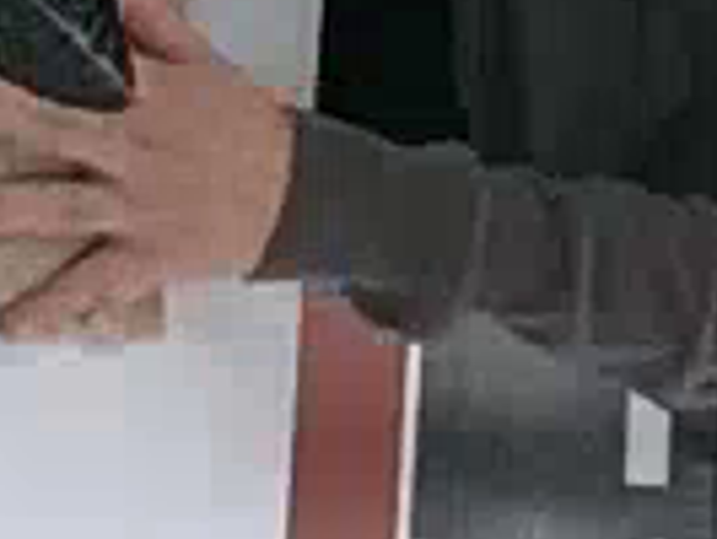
> Which one is more distant from the lens: the spot at (x=56, y=207) or the spot at (x=455, y=455)?
The spot at (x=455, y=455) is further away.
> What's the depth to the spot at (x=239, y=45)? No need to be exact.
That's 21 in.
> Which is nearer to the camera, would you say: the spot at (x=256, y=406) or the spot at (x=369, y=487)?
Looks like the spot at (x=256, y=406).
> Is the separation between the spot at (x=175, y=105) and the camera under 8.4 in?
No.
